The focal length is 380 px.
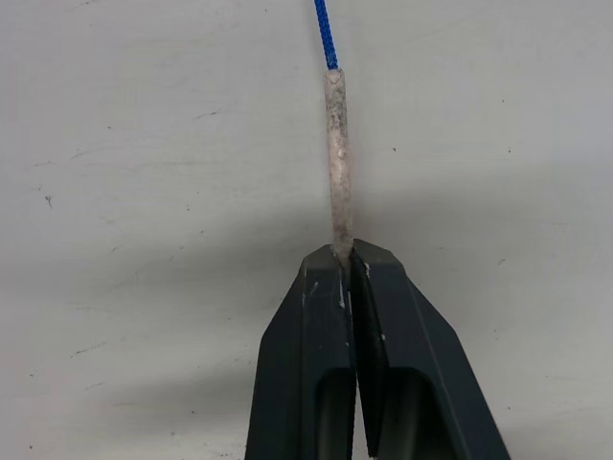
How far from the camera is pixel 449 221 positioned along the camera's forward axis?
10.8cm

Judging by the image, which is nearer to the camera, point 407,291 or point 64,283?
point 407,291

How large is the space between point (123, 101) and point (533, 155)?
0.120 meters

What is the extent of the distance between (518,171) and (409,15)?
5.5 centimetres

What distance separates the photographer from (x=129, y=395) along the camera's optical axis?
0.351ft

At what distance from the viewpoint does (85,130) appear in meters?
0.104

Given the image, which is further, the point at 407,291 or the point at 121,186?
the point at 121,186

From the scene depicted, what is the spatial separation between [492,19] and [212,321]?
0.391ft

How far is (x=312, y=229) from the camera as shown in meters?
0.105

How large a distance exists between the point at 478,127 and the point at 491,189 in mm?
18

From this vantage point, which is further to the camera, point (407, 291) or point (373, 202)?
point (373, 202)

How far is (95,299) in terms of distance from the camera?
0.105 m

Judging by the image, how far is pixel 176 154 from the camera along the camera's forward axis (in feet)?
0.346

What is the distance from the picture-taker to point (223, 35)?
0.345 ft

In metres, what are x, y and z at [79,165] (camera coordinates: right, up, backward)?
(-0.064, 0.017, -0.104)

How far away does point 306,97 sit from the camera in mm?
105

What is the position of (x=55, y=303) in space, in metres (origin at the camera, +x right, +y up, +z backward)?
(-0.072, -0.022, -0.105)

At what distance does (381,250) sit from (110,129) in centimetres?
8.2

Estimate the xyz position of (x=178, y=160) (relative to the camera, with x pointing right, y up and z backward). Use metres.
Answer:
(-0.036, 0.019, -0.105)

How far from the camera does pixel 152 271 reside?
0.106m

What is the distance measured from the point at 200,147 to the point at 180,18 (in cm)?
3.7
